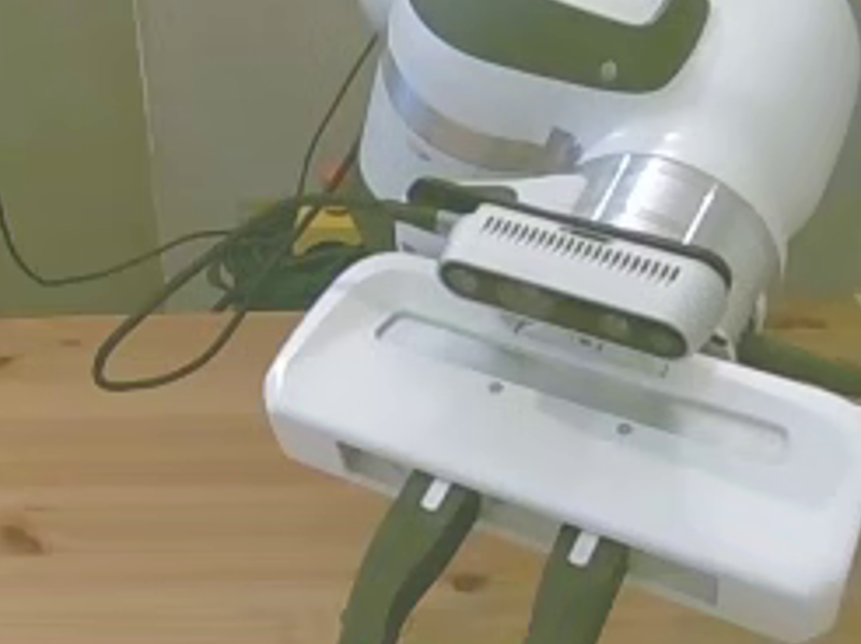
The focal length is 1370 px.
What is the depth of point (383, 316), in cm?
48.5
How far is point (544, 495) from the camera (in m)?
0.43
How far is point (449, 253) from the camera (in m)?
0.48
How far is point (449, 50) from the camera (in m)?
0.48
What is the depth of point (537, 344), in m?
0.46
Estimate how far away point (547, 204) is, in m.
0.47
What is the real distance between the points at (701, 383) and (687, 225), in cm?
5.3
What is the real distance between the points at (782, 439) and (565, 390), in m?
0.07
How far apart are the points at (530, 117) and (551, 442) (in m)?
0.13
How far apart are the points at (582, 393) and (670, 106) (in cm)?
11.0
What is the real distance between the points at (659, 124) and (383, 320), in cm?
11.7
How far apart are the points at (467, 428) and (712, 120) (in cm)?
14.0
